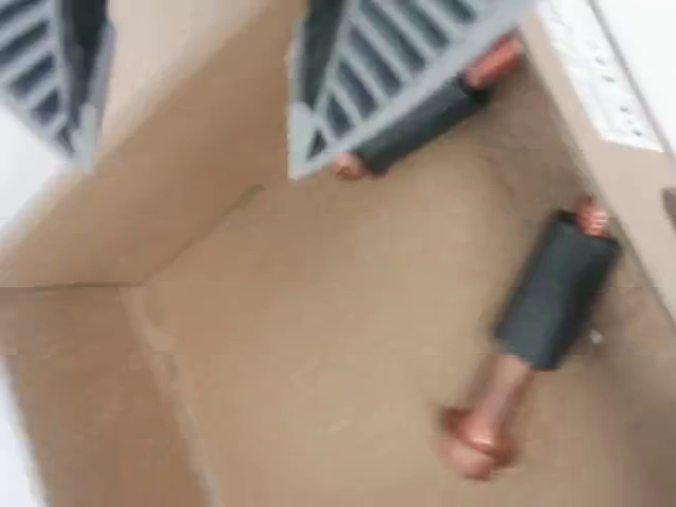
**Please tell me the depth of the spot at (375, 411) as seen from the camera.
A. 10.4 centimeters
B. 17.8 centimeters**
B

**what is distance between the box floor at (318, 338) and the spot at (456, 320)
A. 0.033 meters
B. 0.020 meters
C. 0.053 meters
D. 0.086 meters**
C

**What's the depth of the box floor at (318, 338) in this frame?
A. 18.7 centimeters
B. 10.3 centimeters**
A

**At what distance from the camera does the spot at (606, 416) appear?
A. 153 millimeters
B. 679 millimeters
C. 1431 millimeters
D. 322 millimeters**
A

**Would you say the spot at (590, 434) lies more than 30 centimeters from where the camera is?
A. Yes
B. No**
B

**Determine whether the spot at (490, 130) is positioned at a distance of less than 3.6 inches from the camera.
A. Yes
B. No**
B

